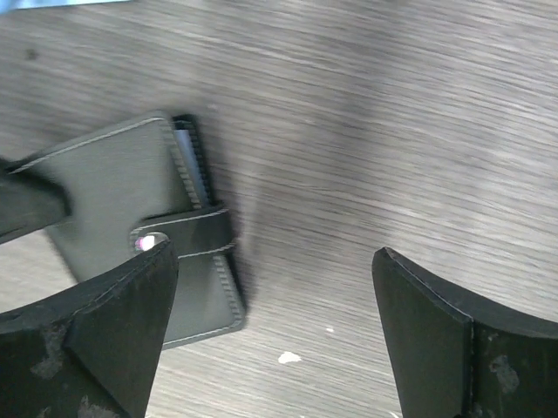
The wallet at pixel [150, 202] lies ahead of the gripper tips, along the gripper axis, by 2.5 centimetres.
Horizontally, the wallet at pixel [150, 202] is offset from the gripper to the left.
